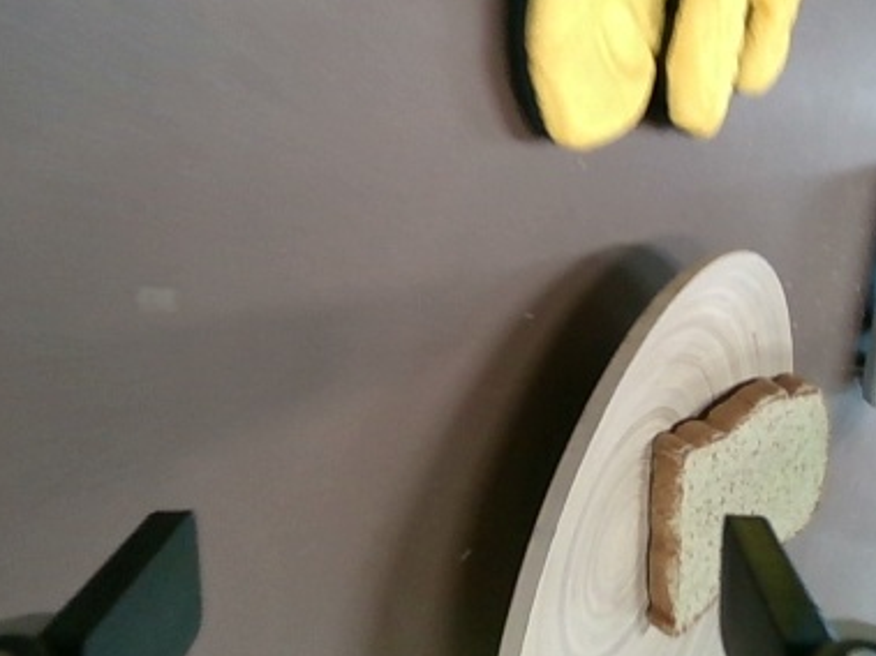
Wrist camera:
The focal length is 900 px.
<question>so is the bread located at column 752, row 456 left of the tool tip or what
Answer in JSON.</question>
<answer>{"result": false}</answer>
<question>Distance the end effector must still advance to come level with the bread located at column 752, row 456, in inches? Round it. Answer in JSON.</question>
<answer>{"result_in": 13}</answer>
